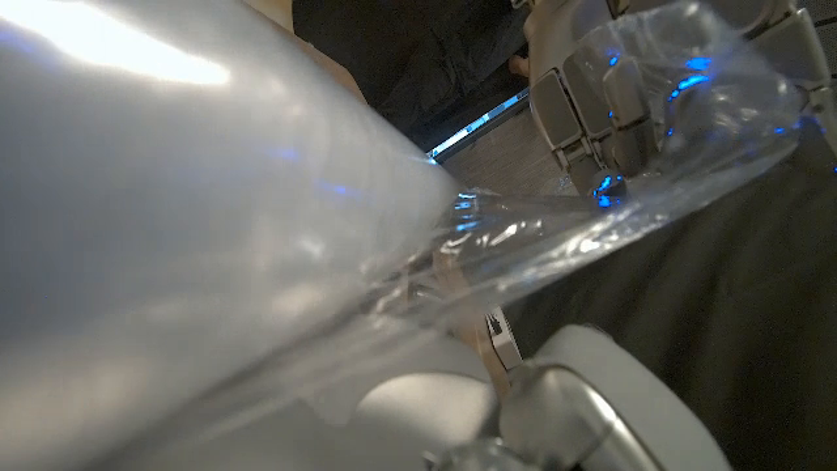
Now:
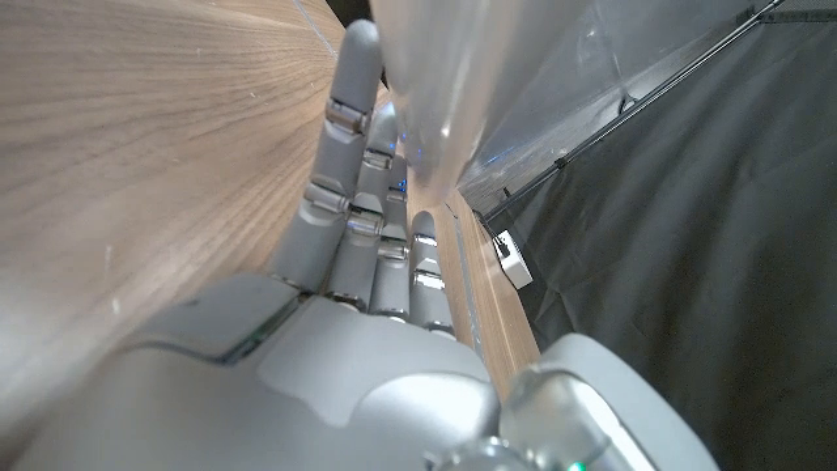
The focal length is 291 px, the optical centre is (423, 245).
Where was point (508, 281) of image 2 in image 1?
[498, 360]
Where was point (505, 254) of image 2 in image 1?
[497, 331]
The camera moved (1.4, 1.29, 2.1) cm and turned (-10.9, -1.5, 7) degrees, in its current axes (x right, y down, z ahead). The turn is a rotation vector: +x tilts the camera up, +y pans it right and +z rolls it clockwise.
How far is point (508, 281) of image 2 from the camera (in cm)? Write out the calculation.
In image 1: (498, 360)
Lens distortion: small, but non-square pixels can throw off triangulation
Depth by eye: about 68.1 cm
